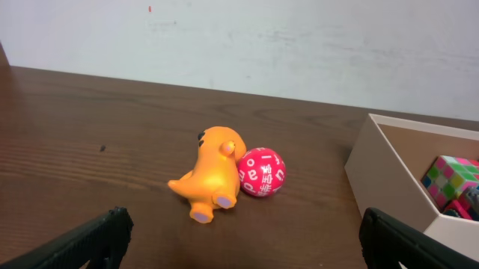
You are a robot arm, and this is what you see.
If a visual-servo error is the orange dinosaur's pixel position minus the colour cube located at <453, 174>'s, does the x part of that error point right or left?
left
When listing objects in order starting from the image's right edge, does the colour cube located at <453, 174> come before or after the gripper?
before
